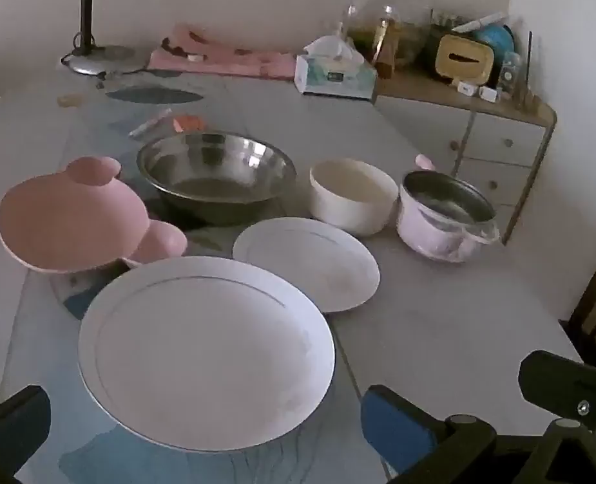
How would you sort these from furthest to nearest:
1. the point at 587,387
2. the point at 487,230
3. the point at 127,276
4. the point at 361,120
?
1. the point at 361,120
2. the point at 487,230
3. the point at 127,276
4. the point at 587,387

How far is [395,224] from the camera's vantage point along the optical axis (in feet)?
2.09

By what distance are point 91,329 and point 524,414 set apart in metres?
0.40

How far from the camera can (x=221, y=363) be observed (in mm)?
389

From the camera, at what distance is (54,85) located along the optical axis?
878mm

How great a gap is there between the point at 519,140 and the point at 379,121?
1.832 ft

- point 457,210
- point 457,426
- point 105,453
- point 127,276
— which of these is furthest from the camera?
point 457,210

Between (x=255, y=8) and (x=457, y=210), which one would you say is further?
(x=255, y=8)

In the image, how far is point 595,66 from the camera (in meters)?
1.08

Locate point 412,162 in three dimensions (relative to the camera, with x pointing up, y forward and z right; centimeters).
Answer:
(13.9, 82.7, 20.4)

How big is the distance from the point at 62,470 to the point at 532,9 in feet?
5.33

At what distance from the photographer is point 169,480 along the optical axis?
0.976 ft

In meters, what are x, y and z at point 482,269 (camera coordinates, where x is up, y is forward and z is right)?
(-0.032, 0.594, 0.241)

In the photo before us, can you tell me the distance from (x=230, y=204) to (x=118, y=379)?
9.18 inches

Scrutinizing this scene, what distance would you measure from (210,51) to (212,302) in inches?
37.60

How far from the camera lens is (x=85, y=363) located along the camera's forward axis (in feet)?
1.07

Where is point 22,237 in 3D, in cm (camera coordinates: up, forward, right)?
(0.8, 45.0, -28.9)

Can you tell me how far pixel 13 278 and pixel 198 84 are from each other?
26.60 inches

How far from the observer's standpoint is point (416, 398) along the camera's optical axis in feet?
1.33

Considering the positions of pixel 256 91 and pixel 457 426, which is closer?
pixel 457 426

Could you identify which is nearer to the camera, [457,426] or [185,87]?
[457,426]

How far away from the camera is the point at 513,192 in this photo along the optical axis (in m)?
1.38

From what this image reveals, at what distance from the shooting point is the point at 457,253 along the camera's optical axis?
54.5 cm
